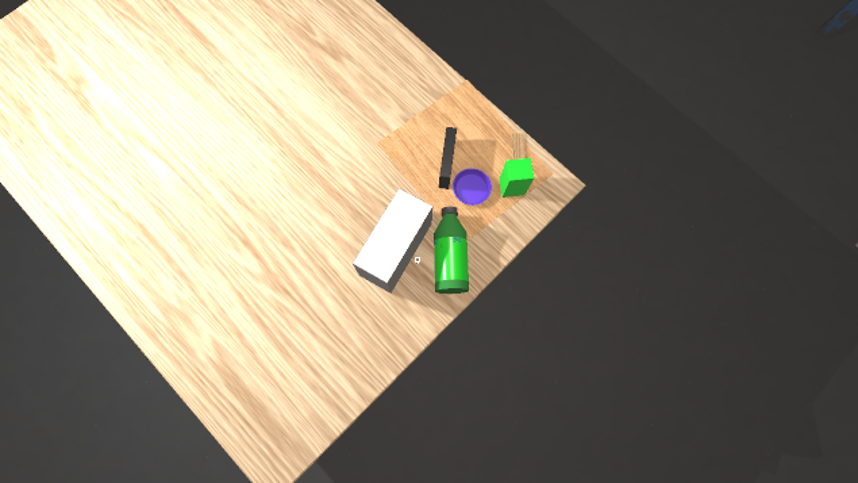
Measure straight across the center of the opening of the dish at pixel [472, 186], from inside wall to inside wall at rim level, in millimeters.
69
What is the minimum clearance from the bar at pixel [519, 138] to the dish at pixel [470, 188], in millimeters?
65
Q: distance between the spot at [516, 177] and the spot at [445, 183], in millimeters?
137
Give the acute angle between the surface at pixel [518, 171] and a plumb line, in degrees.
90
